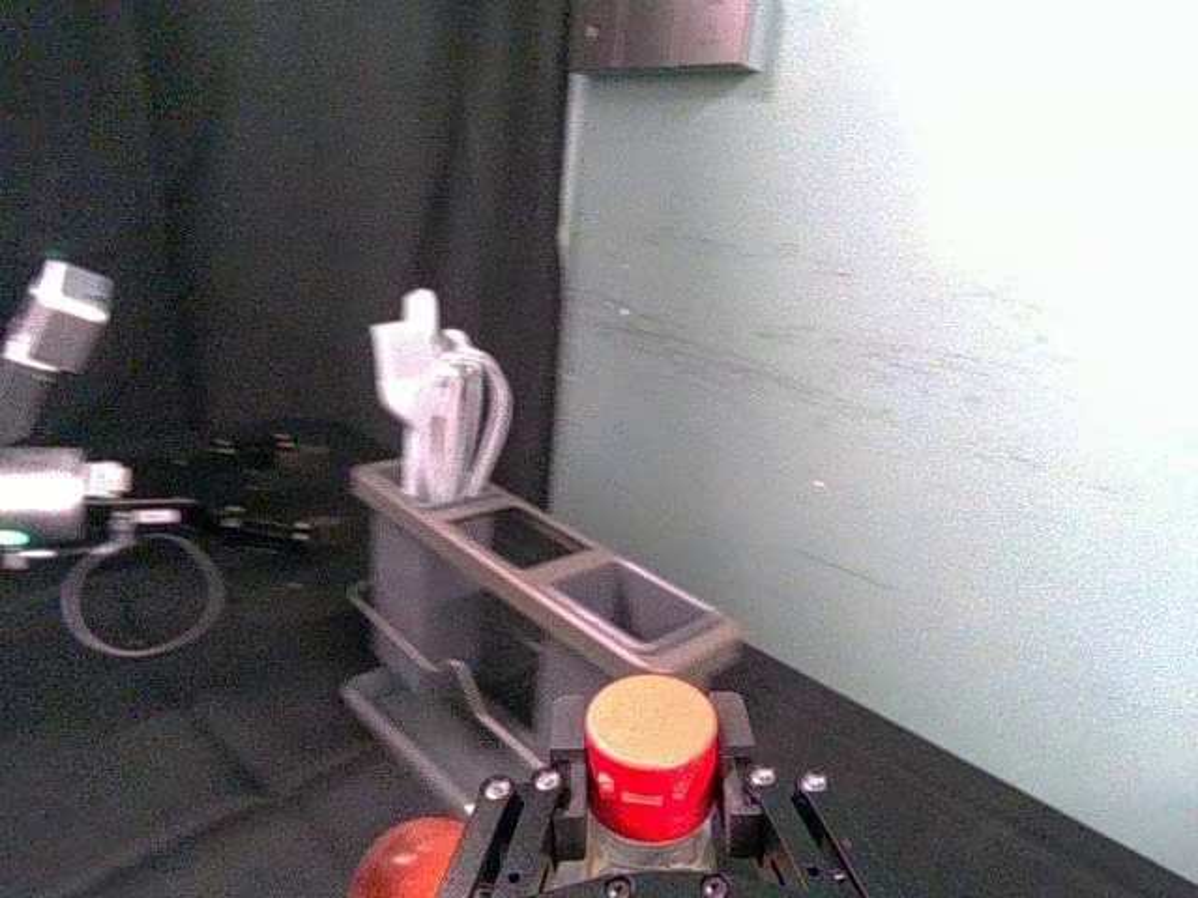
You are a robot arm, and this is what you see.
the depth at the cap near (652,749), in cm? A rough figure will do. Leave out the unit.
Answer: 13
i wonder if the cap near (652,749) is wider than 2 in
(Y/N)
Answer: N
